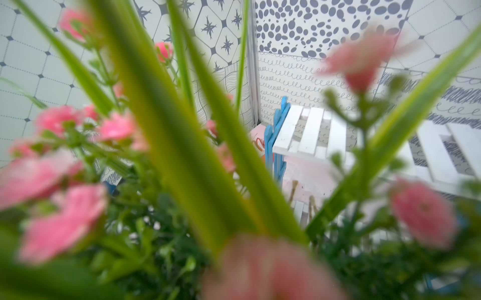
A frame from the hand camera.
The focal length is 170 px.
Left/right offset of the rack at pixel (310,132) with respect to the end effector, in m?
0.094 metres to the right or so.
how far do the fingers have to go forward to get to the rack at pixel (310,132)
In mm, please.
Around 148 millimetres forward.
